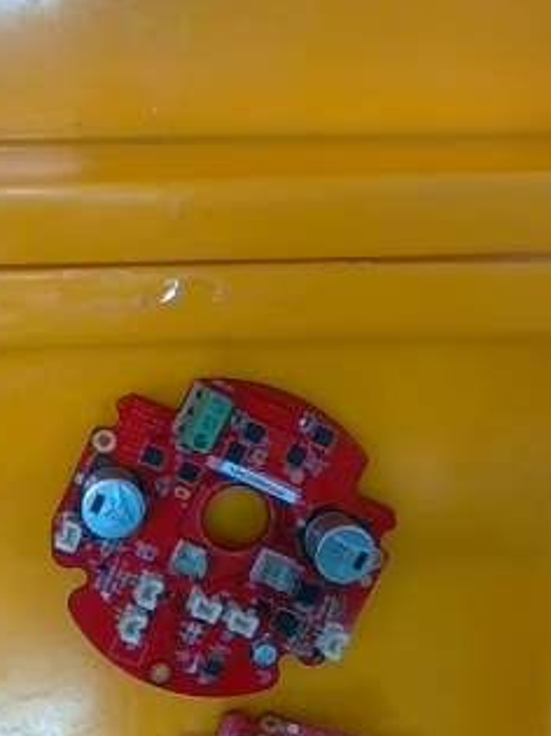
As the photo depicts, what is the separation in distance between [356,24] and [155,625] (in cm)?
16.4

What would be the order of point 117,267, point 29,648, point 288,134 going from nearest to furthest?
point 117,267 → point 288,134 → point 29,648

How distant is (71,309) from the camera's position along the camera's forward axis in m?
0.175

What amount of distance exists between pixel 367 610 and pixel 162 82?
16.0 centimetres

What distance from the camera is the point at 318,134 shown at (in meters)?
0.237

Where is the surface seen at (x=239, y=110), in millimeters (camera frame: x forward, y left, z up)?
(233, 9, 63)

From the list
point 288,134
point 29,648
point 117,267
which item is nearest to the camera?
point 117,267

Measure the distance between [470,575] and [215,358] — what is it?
0.338 ft

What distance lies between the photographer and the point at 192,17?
22.6cm

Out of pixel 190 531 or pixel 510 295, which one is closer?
pixel 510 295

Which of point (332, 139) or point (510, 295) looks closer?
point (510, 295)

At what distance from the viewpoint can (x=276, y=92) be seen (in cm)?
23.3

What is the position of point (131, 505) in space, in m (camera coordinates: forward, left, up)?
(0.230, 0.037, -0.035)

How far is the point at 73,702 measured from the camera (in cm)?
27.2

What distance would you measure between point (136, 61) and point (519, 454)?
0.488ft

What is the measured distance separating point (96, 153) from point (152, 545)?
10.4 centimetres

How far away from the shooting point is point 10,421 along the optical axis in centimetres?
24.4

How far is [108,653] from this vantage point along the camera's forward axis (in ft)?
0.819

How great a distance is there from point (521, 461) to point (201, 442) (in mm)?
95

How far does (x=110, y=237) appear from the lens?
0.174 meters

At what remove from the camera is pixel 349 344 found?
0.830 ft

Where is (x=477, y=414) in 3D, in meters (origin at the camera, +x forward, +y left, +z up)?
(0.264, -0.056, -0.014)
